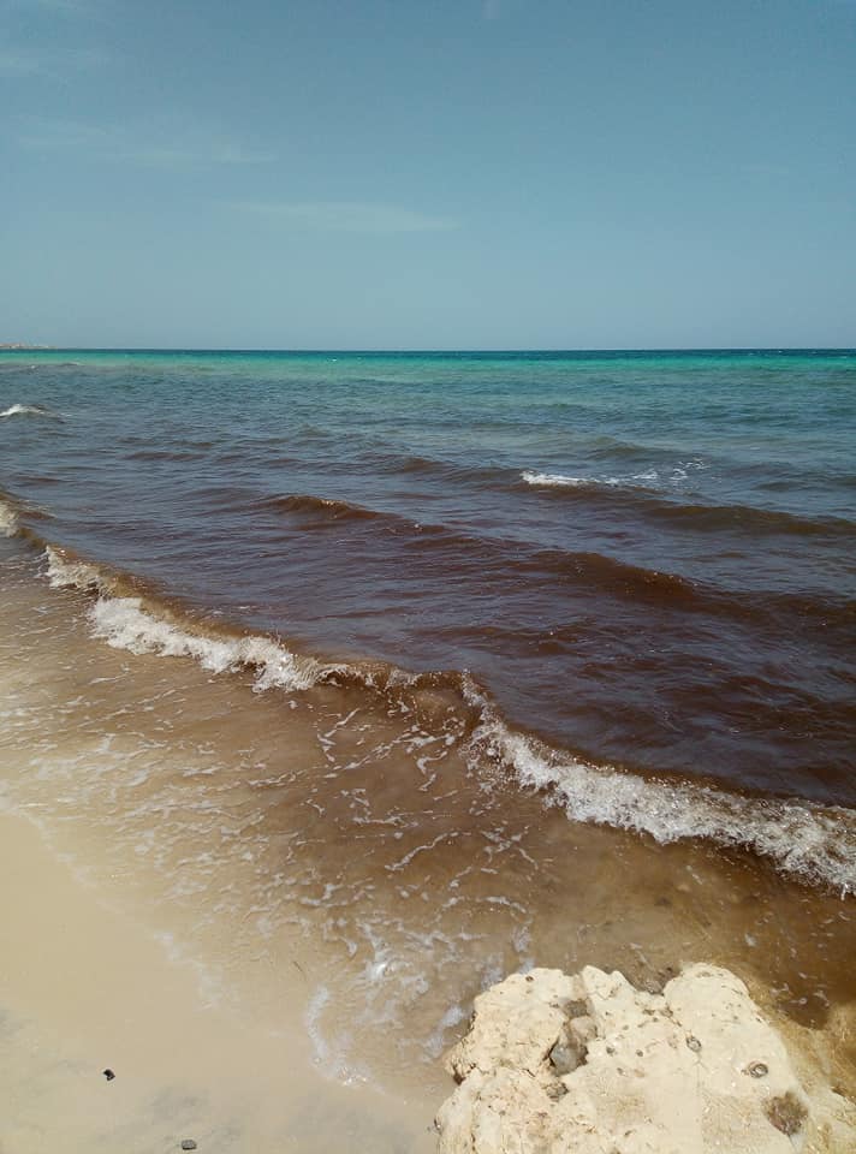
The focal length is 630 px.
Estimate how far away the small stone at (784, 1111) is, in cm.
246.3
